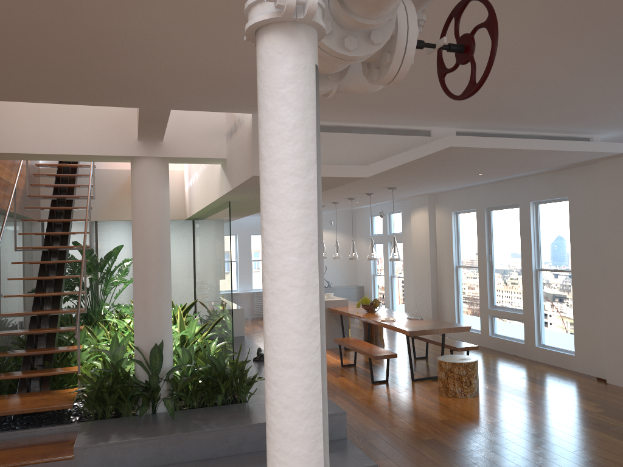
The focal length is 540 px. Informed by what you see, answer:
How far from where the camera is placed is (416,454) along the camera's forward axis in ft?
14.7

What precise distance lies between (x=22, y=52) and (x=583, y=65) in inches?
114

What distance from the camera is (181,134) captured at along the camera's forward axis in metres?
4.76

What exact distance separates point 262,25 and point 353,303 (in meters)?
9.15

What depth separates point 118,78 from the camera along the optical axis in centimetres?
296

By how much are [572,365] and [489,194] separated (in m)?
2.95

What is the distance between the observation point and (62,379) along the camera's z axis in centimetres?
525

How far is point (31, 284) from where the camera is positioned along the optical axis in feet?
26.5

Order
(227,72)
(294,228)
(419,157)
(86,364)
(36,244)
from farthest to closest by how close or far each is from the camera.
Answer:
(36,244), (86,364), (419,157), (227,72), (294,228)

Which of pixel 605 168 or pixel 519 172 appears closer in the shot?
pixel 519 172

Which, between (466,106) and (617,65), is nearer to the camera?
(617,65)

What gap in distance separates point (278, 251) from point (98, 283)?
24.1ft

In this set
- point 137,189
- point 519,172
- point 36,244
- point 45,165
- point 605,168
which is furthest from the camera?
point 36,244

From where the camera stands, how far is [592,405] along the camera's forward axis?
5693 millimetres

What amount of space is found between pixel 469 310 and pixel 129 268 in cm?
578

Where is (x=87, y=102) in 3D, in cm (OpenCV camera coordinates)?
(-142, -83, 342)

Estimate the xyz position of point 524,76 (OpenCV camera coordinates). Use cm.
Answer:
(124, -91, 313)

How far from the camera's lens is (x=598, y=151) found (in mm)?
4793

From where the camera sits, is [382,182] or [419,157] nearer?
[419,157]

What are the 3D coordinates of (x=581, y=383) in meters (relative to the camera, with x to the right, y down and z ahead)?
(3.29, 1.83, 6.58)

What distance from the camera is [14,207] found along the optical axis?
6.14 m

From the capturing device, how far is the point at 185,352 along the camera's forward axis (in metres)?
4.87

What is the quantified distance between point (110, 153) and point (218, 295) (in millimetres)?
2508
